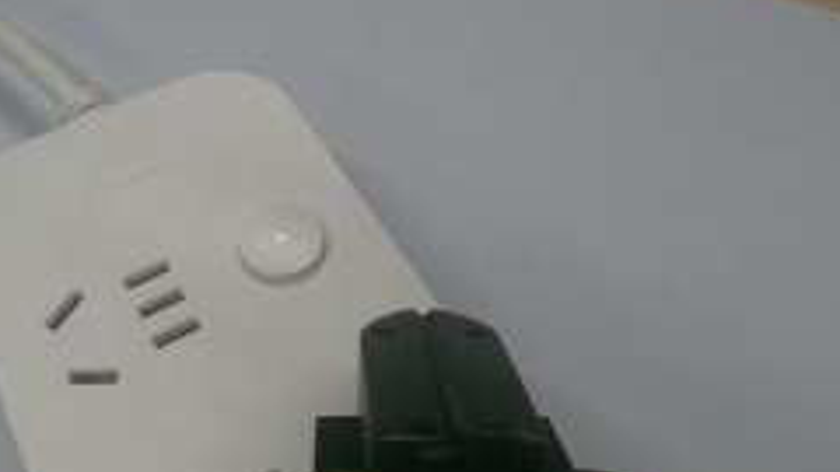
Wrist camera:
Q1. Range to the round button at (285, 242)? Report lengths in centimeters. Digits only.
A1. 12.4

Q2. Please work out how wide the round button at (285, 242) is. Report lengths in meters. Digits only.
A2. 0.014

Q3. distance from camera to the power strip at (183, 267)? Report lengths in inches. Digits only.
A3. 4.9

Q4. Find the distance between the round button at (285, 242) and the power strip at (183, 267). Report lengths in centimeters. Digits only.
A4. 1.7

